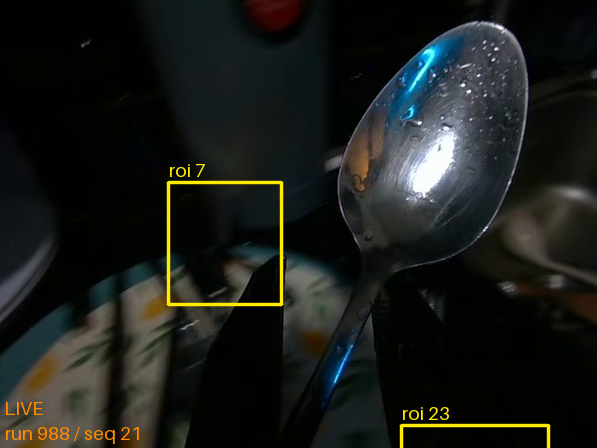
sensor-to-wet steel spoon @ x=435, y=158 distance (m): 0.116
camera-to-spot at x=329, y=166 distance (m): 0.293
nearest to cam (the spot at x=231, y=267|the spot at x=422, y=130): spot at x=422, y=130
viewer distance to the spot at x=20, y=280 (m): 0.230
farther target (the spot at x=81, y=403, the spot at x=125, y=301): spot at x=125, y=301
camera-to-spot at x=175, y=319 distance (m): 0.210
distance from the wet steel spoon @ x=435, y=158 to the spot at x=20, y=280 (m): 0.247
